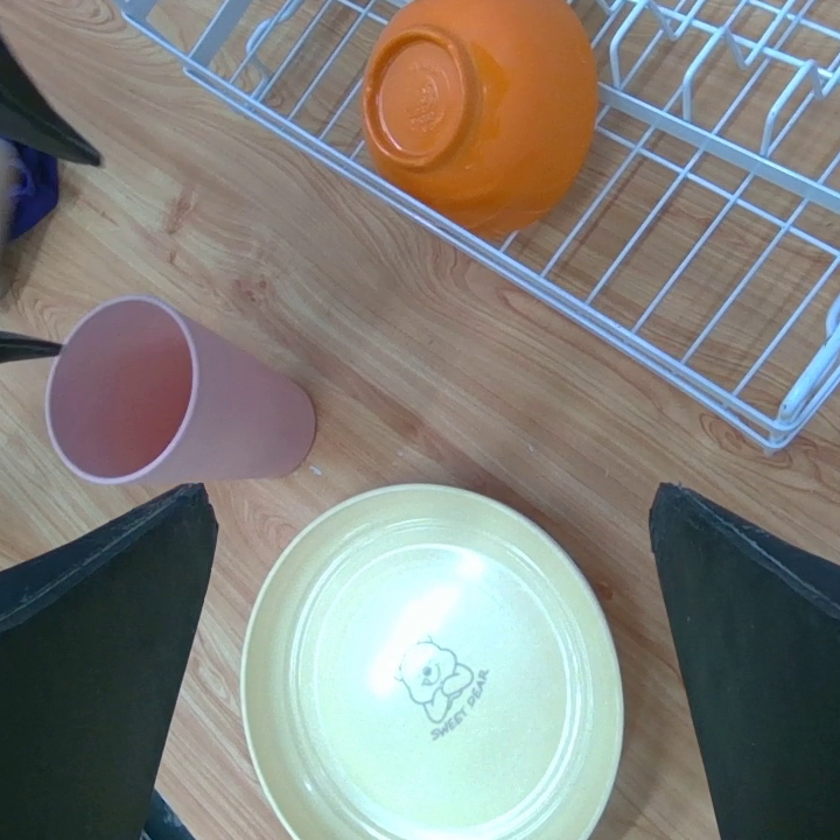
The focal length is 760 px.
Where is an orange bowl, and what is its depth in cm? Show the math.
Position in the image: (484, 106)
Edges: (363, 120), (595, 120)
Size in the image = 595 - 363 = 232 px
True size: about 10.1 cm
Distance = focal length * true size / size in the image = 760 * 10.1 / 232 = 33.1 cm
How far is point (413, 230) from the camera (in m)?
0.45
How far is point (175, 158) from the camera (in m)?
0.52
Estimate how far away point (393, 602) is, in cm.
39.8
